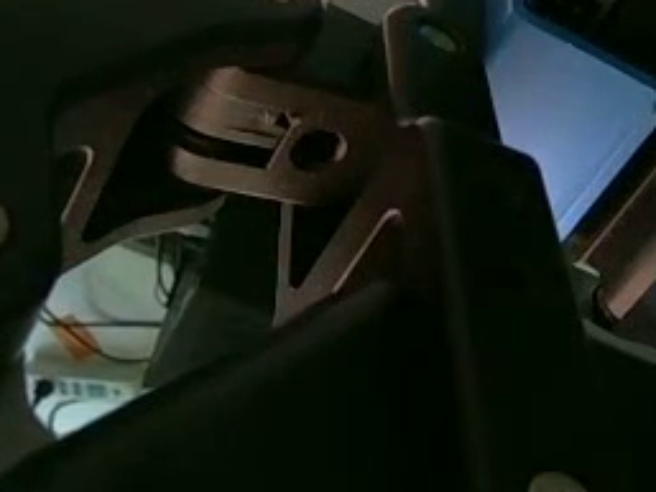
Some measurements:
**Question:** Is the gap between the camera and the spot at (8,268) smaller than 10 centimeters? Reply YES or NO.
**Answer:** YES

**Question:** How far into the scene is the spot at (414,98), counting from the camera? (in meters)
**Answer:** 0.104 meters

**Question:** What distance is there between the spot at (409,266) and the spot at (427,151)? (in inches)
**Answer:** 0.4 inches

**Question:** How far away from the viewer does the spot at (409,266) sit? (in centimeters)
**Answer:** 8.8 centimeters

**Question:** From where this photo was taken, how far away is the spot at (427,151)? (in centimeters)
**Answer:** 9.2 centimeters

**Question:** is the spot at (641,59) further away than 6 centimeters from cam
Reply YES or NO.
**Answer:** YES

